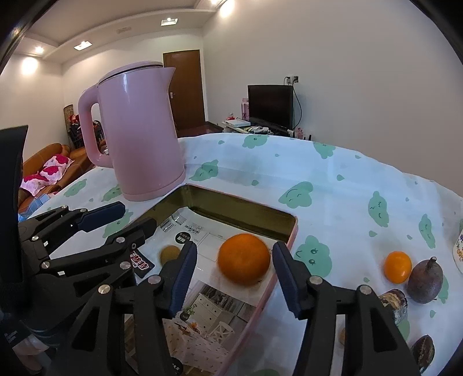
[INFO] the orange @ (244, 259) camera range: 14 cm
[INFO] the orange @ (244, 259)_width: 5 cm
